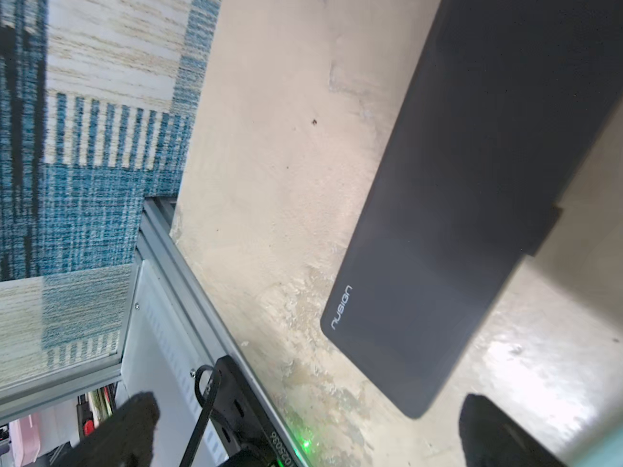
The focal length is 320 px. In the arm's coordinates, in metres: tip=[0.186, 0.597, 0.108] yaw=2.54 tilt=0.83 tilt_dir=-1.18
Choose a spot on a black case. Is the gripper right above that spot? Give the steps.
Black case: at (476, 172)
Where the gripper would land: (436, 331)
Gap right in the picture ~ 0.019 m
Gap up in the picture ~ 0.073 m
Picture right, in the arm's axes = (cos(yaw), sin(yaw)) = (cos(2.54), sin(2.54)) = (-0.824, 0.566)
Picture up, in the arm's axes = (-sin(yaw), cos(yaw)) = (-0.566, -0.824)
Move = gap right * picture right + gap up * picture up = 0.019 * (-0.824, 0.566) + 0.073 * (-0.566, -0.824) = (-0.057, -0.049) m
Goal = tip + move = (0.186, 0.597) + (-0.057, -0.049) = (0.129, 0.548) m
Distance to move = sqrt((-0.057)**2 + (-0.049)**2) = 0.075 m
Lined up (within 0.02 m)? 0.075 >= 0.02, so no
